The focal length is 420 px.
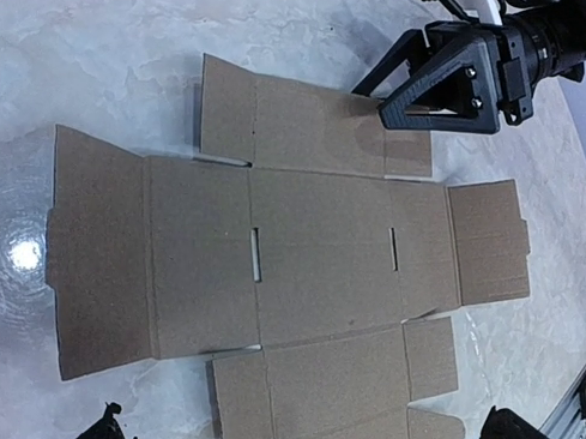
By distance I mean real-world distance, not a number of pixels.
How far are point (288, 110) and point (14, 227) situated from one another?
170 millimetres

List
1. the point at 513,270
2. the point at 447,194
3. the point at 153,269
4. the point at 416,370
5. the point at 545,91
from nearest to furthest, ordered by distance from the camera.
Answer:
the point at 153,269 < the point at 416,370 < the point at 513,270 < the point at 447,194 < the point at 545,91

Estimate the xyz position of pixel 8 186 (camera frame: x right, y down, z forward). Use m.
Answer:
(-0.139, -0.017, 0.175)

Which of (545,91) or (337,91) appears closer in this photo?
(337,91)

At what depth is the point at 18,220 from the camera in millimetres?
175

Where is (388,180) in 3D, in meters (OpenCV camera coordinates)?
(0.069, -0.028, 0.299)

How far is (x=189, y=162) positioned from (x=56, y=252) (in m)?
0.103

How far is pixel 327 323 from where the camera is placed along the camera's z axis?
0.821 feet

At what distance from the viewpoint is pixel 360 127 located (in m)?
0.285

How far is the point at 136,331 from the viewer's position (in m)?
0.177

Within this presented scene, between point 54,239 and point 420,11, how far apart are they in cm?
39.5

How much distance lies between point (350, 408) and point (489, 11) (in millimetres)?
273

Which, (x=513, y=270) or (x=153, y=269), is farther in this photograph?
(x=513, y=270)

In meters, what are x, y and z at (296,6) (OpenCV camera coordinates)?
(0.002, -0.162, 0.296)

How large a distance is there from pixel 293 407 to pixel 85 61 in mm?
228

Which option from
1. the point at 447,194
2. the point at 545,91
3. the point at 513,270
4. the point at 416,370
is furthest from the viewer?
the point at 545,91

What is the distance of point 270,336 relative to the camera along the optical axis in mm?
230

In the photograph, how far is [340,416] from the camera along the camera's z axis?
241 millimetres

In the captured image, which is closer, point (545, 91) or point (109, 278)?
point (109, 278)

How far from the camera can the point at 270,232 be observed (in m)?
0.243

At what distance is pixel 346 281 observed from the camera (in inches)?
10.35

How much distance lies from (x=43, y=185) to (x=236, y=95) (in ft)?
0.386

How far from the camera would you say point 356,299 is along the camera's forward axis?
26.4 centimetres
